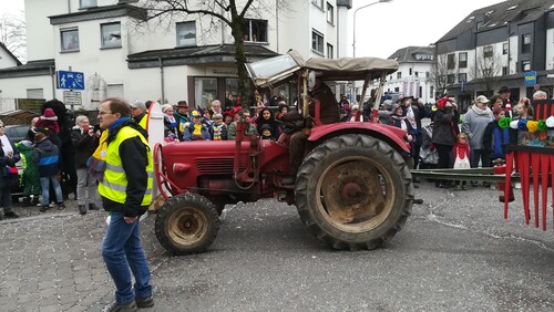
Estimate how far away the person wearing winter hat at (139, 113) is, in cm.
575.4
